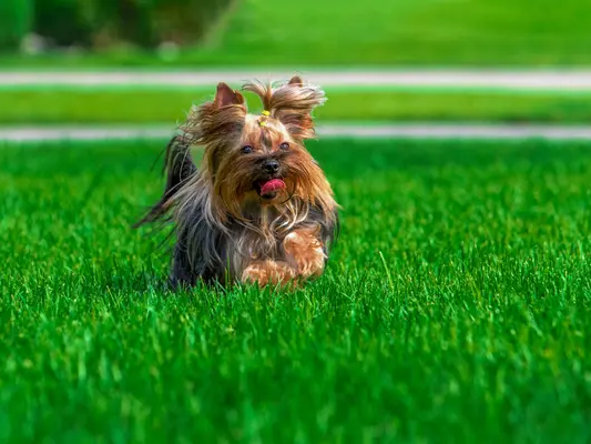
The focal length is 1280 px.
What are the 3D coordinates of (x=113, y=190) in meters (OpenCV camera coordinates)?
(-1.55, -0.27, 10.97)

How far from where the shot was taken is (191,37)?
32800 mm

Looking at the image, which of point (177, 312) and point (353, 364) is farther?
point (177, 312)

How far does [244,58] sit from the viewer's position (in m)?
29.4

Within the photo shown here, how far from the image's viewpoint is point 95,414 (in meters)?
3.94

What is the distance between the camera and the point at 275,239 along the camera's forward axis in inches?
237

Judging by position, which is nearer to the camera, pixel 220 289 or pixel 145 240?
pixel 220 289

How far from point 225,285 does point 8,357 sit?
1.53 metres

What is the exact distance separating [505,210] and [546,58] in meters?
20.8

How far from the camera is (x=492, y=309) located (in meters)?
5.50

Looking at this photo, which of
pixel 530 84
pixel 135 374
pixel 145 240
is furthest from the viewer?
pixel 530 84

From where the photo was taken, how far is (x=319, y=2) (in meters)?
41.8

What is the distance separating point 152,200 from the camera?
33.9 feet

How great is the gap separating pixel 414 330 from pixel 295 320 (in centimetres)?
51

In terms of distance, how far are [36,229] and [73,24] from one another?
23558 millimetres

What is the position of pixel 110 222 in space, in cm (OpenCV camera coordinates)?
(-130, 0, 903)

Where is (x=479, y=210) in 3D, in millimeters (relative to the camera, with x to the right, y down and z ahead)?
(1324, -84, 9249)

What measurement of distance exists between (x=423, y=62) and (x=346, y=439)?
25341mm

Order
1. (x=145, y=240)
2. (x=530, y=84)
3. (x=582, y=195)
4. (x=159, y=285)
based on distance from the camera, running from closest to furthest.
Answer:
(x=159, y=285) < (x=145, y=240) < (x=582, y=195) < (x=530, y=84)

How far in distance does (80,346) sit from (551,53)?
27.2 m

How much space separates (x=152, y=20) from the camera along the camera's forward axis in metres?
31.4

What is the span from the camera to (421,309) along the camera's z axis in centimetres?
545
